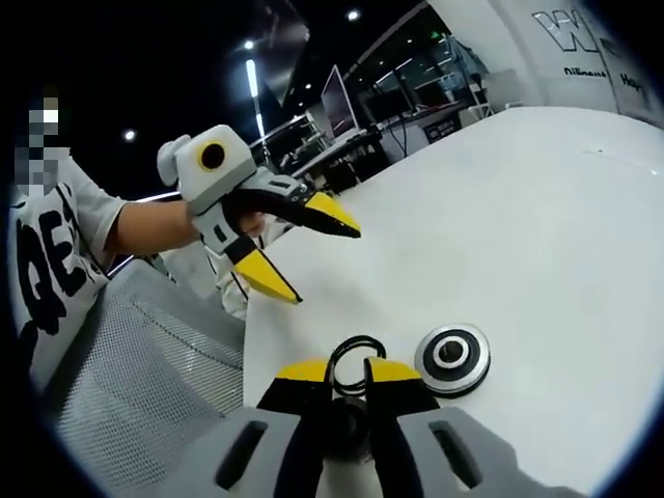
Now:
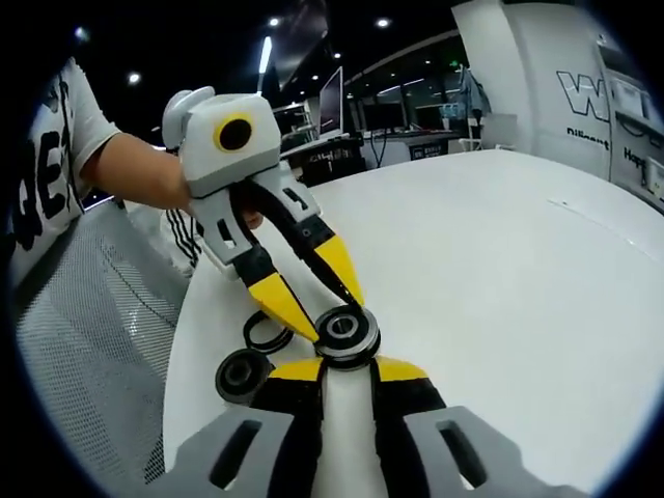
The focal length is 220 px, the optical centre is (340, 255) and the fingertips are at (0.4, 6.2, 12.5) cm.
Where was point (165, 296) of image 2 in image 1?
[222, 341]
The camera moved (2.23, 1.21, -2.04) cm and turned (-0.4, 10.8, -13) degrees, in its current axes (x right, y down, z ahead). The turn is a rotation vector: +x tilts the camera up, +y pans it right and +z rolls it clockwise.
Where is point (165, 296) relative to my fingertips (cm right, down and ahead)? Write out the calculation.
Same point in image 1: (222, 341)
Lens distortion: too large to triangulate
Estimated depth ≈ 21.8 cm
Right of the camera ≈ -22.9 cm
Down from the camera ≈ 5.4 cm
From the fingertips = (right, down, depth) - fingertips = (-22.9, 5.4, 21.8) - (0.4, 6.2, 12.5) = (-23.3, -0.8, 9.3) cm
Between the fingers? no
